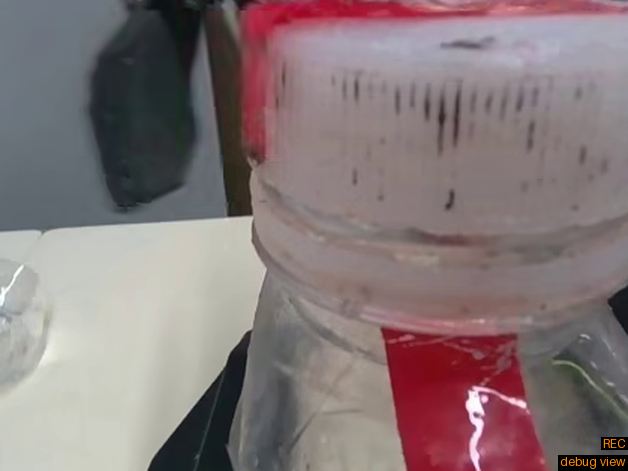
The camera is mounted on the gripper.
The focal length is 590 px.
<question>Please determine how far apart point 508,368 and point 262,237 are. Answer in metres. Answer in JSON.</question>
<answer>{"estimate_m": 0.029}</answer>
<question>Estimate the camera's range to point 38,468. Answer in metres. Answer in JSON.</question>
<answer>{"estimate_m": 0.341}</answer>
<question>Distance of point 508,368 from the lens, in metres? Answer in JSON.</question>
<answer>{"estimate_m": 0.058}</answer>
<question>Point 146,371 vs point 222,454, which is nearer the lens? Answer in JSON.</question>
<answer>{"estimate": "point 222,454"}</answer>
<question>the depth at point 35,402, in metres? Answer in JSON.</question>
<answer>{"estimate_m": 0.392}</answer>
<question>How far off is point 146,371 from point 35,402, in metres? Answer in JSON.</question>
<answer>{"estimate_m": 0.070}</answer>
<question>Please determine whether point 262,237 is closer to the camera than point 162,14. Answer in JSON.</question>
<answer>{"estimate": true}</answer>
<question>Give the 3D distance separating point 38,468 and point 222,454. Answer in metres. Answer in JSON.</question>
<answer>{"estimate_m": 0.331}</answer>
